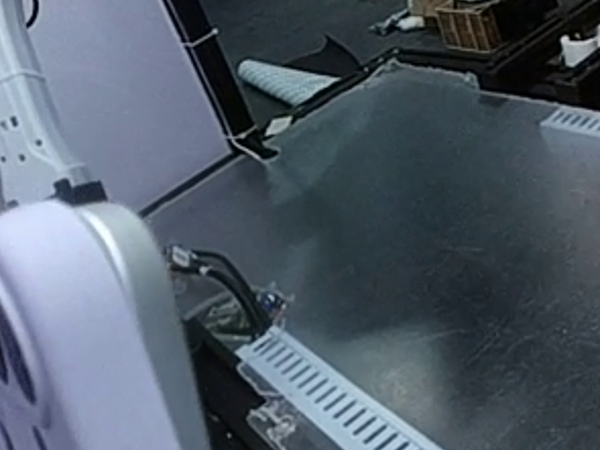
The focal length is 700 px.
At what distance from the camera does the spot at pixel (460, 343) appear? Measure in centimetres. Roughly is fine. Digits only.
45
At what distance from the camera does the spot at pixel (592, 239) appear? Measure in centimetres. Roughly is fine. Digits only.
49
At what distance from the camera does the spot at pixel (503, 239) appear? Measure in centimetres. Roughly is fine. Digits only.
53
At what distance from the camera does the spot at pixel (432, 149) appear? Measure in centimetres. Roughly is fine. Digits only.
69
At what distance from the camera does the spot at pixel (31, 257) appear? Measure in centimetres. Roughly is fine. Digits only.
7
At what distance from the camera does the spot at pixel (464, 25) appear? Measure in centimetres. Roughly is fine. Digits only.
302
